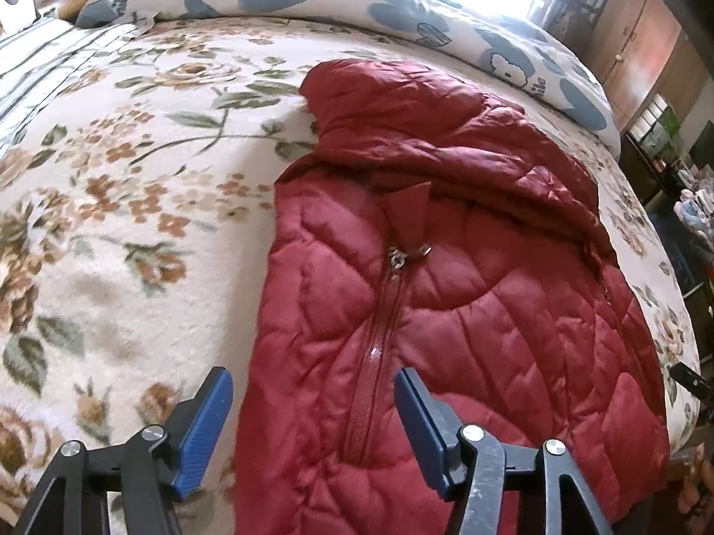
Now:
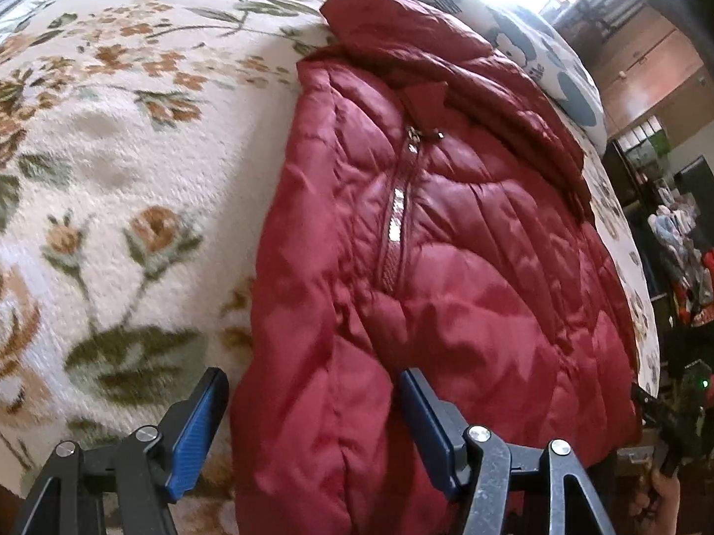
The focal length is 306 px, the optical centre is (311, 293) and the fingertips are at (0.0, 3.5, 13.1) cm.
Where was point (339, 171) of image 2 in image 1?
[303, 358]
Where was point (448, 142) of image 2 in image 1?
[435, 257]
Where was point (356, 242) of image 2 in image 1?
[323, 424]
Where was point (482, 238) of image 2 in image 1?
[467, 374]
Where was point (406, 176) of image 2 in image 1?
[386, 320]
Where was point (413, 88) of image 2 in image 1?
[395, 195]
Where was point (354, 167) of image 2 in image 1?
[321, 342]
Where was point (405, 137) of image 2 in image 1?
[386, 267]
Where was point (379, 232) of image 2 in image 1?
[349, 403]
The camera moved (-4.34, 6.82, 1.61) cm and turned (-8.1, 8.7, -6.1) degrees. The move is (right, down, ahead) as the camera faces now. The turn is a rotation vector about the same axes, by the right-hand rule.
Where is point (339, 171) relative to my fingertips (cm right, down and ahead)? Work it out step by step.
Match in image 1: (303, 358)
Lens distortion: small
Without the rotation = (303, 358) rotated by (8.1, -8.7, 6.1) degrees = (252, 311)
Parallax in y = 311 - 171 = 140 px
Pixels from centre = 311 - 293 = 18 px
Depth = (focal length · move down - pixels from centre · move ahead) / parallax = (306 · 6.82 - 18 · 1.61) / 140 = (2086.92 - 28.98) / 140 = 2057.94 / 140 = 14.7 cm
Right of the camera ≈ 1.4 cm
Down from the camera ≈ -6.2 cm
From the fingertips = (right, down, depth) - fingertips = (1.4, -6.2, 14.7) - (0.0, 3.5, 13.1) = (1.4, -9.7, 1.6) cm
Would the fingertips close on that exact spot? no
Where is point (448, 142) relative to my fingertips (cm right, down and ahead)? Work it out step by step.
Match in image 1: (435, 257)
Lens distortion: too large to triangulate
Depth ≈ 19.6 cm
Right of the camera ≈ 10.4 cm
Down from the camera ≈ -11.5 cm
From the fingertips = (right, down, depth) - fingertips = (10.4, -11.5, 19.6) - (0.0, 3.5, 13.1) = (10.4, -15.0, 6.5) cm
Would the fingertips close on that exact spot? no
